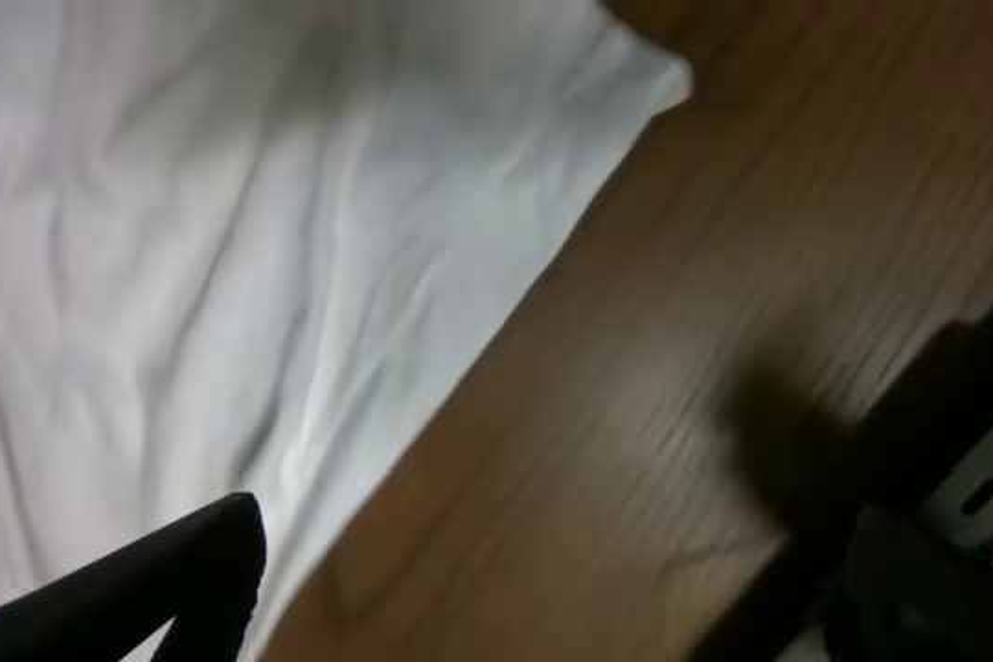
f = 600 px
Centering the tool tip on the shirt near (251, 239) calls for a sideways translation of 11.9 centimeters left.
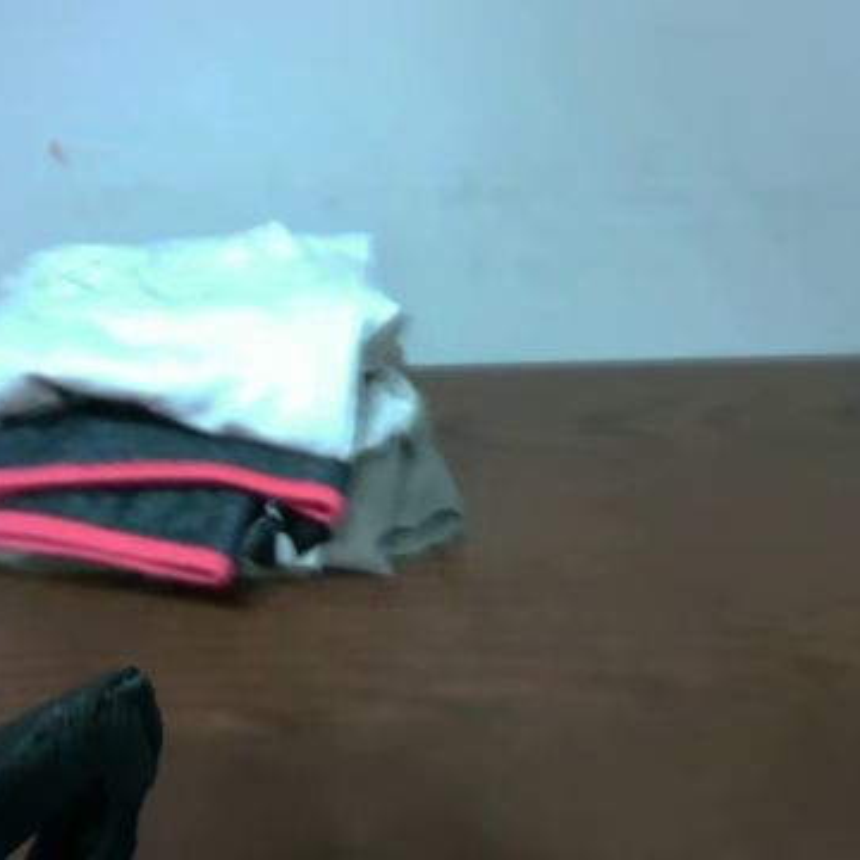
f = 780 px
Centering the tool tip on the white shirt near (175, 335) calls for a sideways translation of 15.8 centimeters left.
